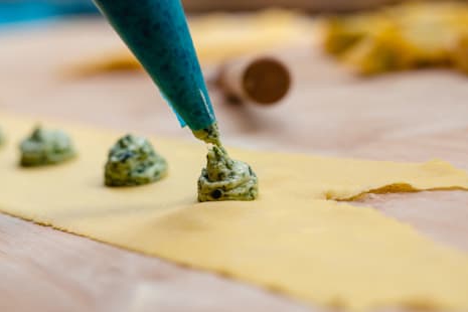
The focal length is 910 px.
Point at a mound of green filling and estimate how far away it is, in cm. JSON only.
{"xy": [226, 178], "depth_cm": 42.6}
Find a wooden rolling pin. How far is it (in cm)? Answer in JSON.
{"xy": [254, 80], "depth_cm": 57.0}
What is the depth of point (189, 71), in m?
0.41
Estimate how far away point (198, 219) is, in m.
0.41
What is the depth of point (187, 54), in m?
0.41
